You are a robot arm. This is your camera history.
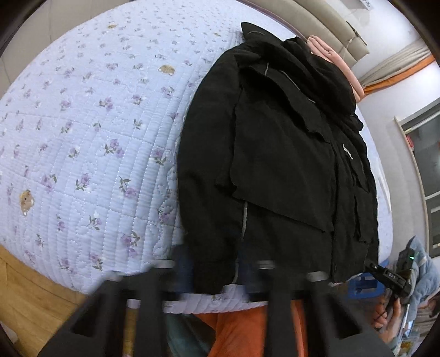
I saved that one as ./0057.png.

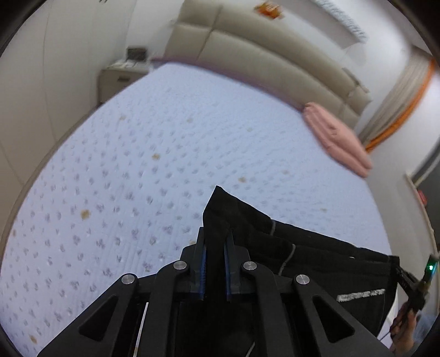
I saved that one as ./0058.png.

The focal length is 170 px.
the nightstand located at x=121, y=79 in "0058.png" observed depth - 41.8in
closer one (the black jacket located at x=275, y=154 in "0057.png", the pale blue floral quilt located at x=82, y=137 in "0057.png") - the pale blue floral quilt
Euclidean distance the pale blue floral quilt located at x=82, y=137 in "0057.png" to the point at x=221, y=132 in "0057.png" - 5.3in
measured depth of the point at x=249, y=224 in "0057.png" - 5.9in
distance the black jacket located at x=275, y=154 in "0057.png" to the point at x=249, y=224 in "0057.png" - 3.1in
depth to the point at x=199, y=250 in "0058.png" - 3.8in
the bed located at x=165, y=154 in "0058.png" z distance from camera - 16.2in
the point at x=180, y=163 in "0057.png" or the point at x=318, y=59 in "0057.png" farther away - the point at x=318, y=59 in "0057.png"
